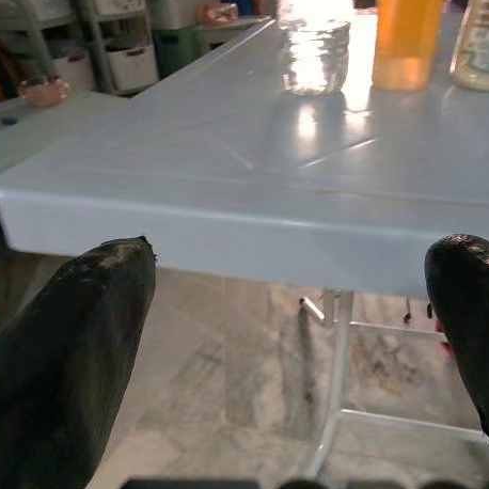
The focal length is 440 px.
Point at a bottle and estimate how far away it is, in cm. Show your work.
Pixel: (409, 2)
Opposite edges: (378, 31), (436, 35)
Size in the image = √((436 - 378)² + (35 - 31)²) = 58 px
Real size ≈ 4.9 cm
Distance = focal length × real size / size in the image = 440 × 4.9 / 58 = 37.2 cm
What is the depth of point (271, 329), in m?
1.16
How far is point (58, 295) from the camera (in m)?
0.07
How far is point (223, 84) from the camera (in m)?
0.44
